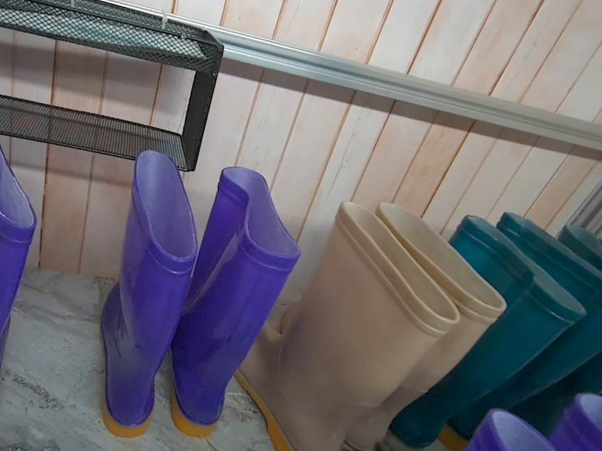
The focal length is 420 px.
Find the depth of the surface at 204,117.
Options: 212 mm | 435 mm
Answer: 435 mm
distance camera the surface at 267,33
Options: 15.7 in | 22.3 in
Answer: 22.3 in
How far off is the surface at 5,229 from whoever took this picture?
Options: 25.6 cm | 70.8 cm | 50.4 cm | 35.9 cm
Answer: 25.6 cm
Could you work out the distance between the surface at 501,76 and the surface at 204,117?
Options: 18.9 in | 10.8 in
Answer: 18.9 in
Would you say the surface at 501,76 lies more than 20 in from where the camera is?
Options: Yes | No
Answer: Yes
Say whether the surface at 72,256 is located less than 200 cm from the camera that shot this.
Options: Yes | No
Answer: Yes
